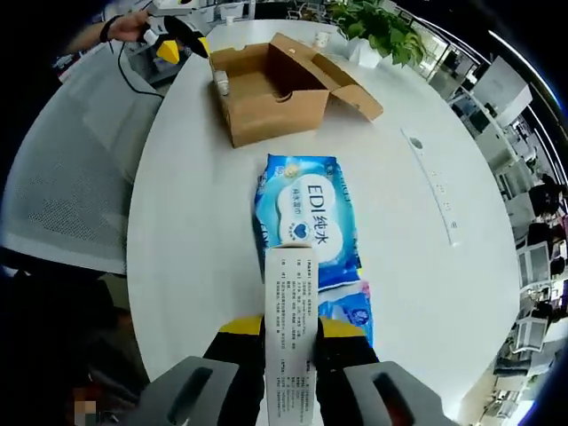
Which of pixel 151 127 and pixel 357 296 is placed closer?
pixel 357 296

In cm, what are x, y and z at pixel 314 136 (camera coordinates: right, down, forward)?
(4.0, -16.3, 30.1)

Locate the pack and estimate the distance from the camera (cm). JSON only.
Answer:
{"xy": [306, 223], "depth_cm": 21.3}

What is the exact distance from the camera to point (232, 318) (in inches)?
7.86

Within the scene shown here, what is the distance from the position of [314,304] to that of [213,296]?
16.4 cm

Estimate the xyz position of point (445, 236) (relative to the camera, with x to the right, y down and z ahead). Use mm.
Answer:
(299, 15, 277)

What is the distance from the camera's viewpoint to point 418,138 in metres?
0.36

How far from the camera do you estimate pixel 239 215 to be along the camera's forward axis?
24.0 centimetres

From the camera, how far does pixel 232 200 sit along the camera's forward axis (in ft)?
0.81

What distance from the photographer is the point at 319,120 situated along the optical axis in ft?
0.93

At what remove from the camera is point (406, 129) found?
0.36m

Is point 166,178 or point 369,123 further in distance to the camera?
point 369,123

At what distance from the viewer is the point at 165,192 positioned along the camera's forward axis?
23.7cm

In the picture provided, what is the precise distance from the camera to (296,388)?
75 mm

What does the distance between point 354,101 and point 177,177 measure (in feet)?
1.05

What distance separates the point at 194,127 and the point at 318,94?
0.750ft

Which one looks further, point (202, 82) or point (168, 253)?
point (202, 82)

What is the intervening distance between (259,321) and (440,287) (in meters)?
0.33
